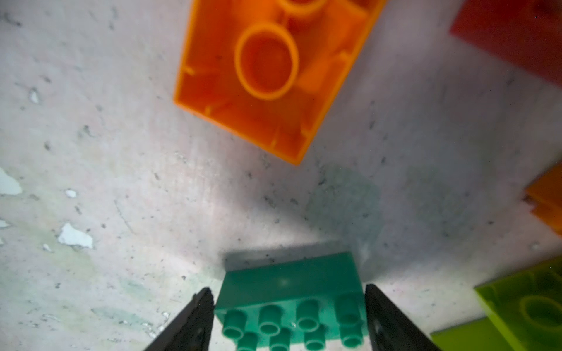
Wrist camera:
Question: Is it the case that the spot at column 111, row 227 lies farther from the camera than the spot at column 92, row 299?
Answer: No.

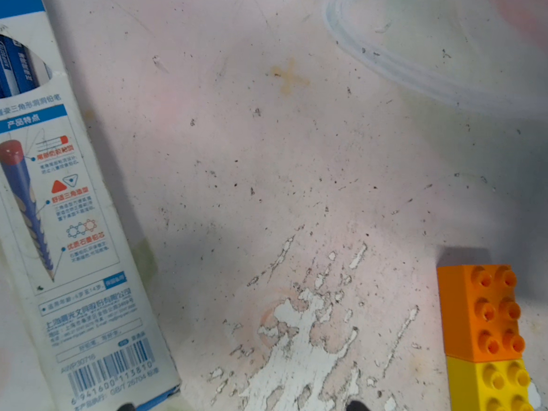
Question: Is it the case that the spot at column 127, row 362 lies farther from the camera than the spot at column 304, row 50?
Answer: No.

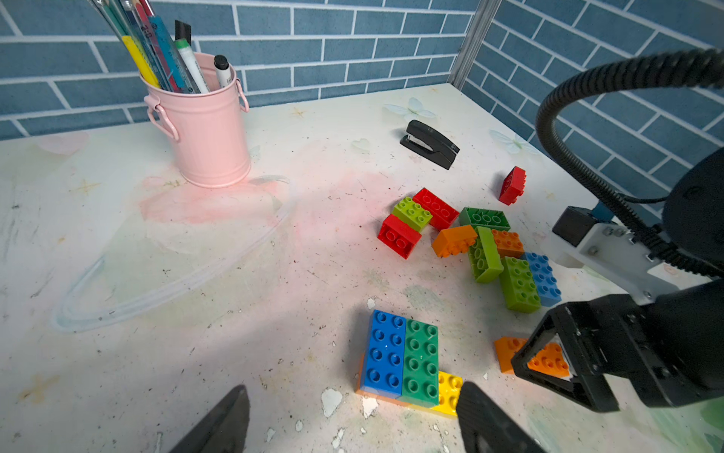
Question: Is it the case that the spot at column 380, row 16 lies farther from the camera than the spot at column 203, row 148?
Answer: Yes.

